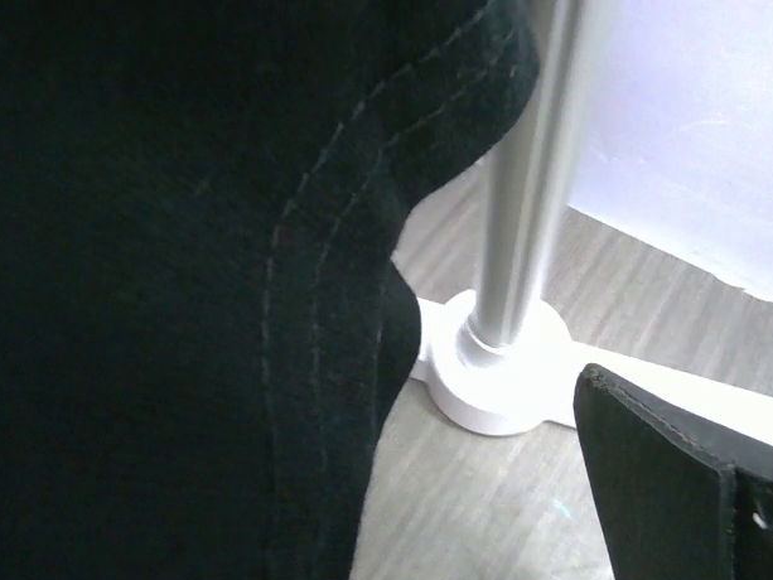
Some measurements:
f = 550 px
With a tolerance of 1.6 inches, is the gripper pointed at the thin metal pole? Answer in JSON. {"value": false}
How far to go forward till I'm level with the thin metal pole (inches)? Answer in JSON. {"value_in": 1.1}
